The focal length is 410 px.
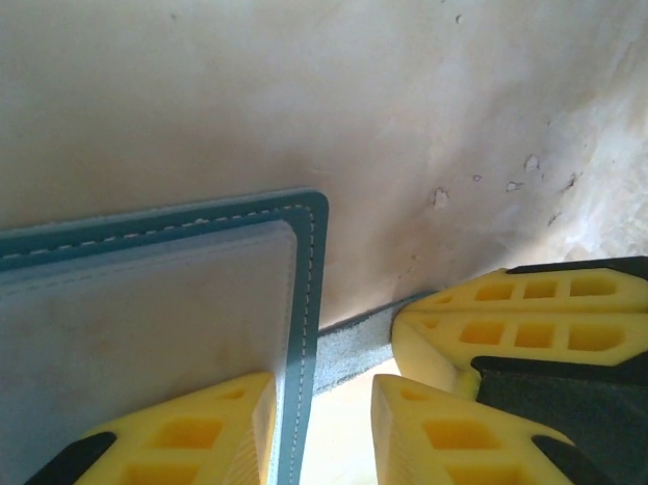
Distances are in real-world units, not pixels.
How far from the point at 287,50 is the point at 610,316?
0.292 feet

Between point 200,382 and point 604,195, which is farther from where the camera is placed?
point 604,195

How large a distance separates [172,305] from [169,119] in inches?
1.23

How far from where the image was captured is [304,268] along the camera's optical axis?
9.0 centimetres

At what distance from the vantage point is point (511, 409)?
85mm

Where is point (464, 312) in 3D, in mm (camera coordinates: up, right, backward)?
(-19, 38, -112)

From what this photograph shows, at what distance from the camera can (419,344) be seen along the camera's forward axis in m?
0.107

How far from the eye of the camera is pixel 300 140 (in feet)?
0.259

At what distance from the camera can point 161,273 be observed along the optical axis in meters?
0.068

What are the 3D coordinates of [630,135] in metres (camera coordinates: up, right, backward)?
(0.049, 0.140, -0.186)

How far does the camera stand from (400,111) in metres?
0.092

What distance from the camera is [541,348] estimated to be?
89mm

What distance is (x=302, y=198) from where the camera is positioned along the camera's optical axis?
0.274 ft

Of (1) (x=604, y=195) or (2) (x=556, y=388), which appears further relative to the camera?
(1) (x=604, y=195)

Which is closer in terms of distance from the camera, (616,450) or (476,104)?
(616,450)

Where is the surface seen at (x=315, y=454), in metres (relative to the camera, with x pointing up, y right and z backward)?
(-0.069, -0.003, -0.133)

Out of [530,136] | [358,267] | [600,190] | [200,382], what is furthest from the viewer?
[600,190]

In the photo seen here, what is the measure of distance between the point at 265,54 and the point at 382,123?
0.032 m

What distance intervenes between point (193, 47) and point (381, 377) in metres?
0.071

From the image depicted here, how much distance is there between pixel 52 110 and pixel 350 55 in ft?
0.167

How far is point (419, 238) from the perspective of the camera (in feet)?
0.385

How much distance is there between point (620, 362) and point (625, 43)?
0.415ft

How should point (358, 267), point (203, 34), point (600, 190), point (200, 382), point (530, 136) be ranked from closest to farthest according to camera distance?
point (203, 34)
point (200, 382)
point (358, 267)
point (530, 136)
point (600, 190)
